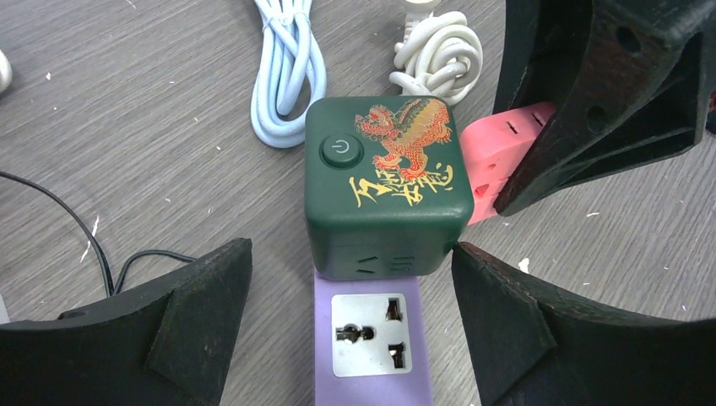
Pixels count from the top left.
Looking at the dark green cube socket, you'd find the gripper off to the left in this shot.
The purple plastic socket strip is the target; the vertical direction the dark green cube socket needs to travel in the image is down.
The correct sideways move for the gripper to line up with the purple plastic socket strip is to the right.
